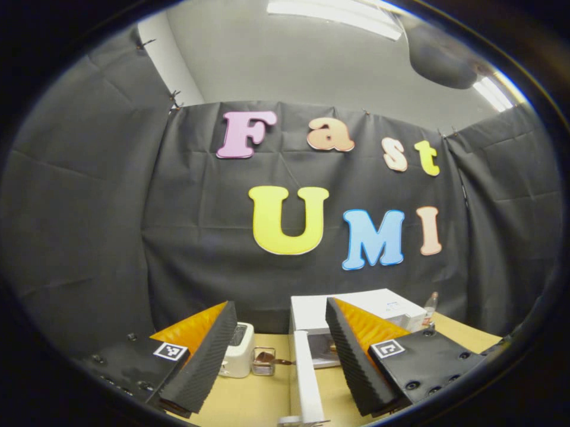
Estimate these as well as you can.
the depth at the surface at x=331, y=130 in inches? Roughly is fine. About 37 inches
How far away from the viewer does the surface at x=417, y=277 sit in inches? Roughly is fine. About 32 inches
Is the surface at x=371, y=185 nearer the camera than the surface at x=340, y=349, or is it the reverse? The surface at x=340, y=349
Depth check: is the surface at x=155, y=223 in front of the surface at x=276, y=92 from the camera's point of view? Yes or no? Yes
What's the depth to the surface at x=291, y=74 in inches? Roughly is fine. About 67 inches
Can you estimate how far the surface at x=155, y=223 is from the surface at x=331, y=130 in inches? Roughly is fine. About 42 inches
